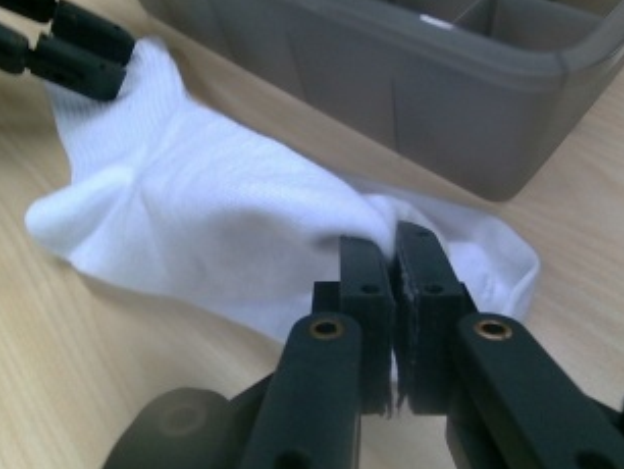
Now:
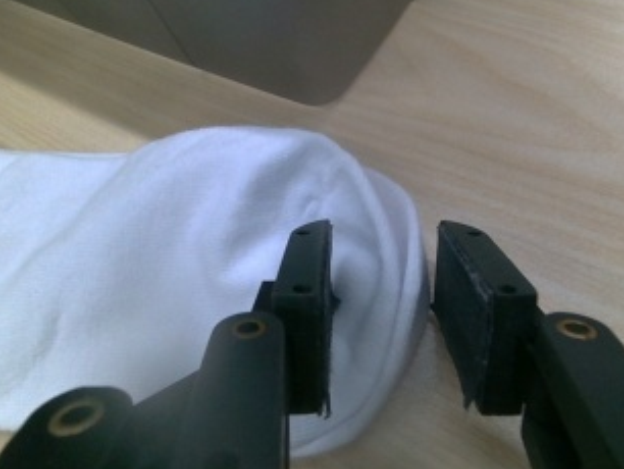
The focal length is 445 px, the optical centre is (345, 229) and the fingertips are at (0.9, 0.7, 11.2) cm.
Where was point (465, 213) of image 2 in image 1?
[607, 306]
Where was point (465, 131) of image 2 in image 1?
[608, 243]
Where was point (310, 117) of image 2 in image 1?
[487, 208]
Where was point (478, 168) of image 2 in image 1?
[617, 273]
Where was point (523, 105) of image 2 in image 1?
out of view
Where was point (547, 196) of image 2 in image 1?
out of view
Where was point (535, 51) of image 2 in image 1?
out of view
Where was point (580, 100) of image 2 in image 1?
out of view
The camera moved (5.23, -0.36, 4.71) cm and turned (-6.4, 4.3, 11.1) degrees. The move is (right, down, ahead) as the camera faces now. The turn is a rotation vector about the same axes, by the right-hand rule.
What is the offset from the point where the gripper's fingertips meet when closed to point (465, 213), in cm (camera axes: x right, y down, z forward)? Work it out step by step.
In image 1: (607, 306)
Lens distortion: small
Corrected for the turn = (607, 306) rotated by (6.4, -4.3, -11.1) degrees = (567, 208)
Disparity in x = 567 - 465 = 102 px
Pixels from centre = 567 - 345 = 222 px
Depth = (focal length * move right - pixels from centre * move ahead) / disparity = (445 * 5.23 - 222 * 4.71) / 102 = (2327.35 - 1045.62) / 102 = 1281.73 / 102 = 12.6 cm
Right of the camera = (x - centre x) * depth / focal length = (465 - 345) * 12.6 / 445 = 3.4 cm
Down from the camera = (y - centre y) * depth / focal length = (213 - 229) * 12.6 / 445 = -0.5 cm
From the fingertips = (right, down, depth) - fingertips = (3.4, -0.5, 12.6) - (0.9, 0.7, 11.2) = (2.5, -1.2, 1.4) cm
Is that point where the fingertips would close? no
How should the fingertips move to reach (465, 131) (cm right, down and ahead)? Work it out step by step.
In image 1: (608, 243)
Lens distortion: small
Corrected for the turn = (608, 243) rotated by (6.4, -4.3, -11.1) degrees = (560, 148)
Disparity in x = 560 - 465 = 95 px
Pixels from centre = 560 - 345 = 215 px
Depth = (focal length * move right - pixels from centre * move ahead) / disparity = (445 * 5.23 - 215 * 4.71) / 95 = (2327.35 - 1012.65) / 95 = 1314.7 / 95 = 13.8 cm
Right of the camera = (x - centre x) * depth / focal length = (465 - 345) * 13.8 / 445 = 3.7 cm
Down from the camera = (y - centre y) * depth / focal length = (131 - 229) * 13.8 / 445 = -3.0 cm
From the fingertips = (right, down, depth) - fingertips = (3.7, -3.0, 13.8) - (0.9, 0.7, 11.2) = (2.8, -3.7, 2.6) cm
Is that point where the fingertips would close? no
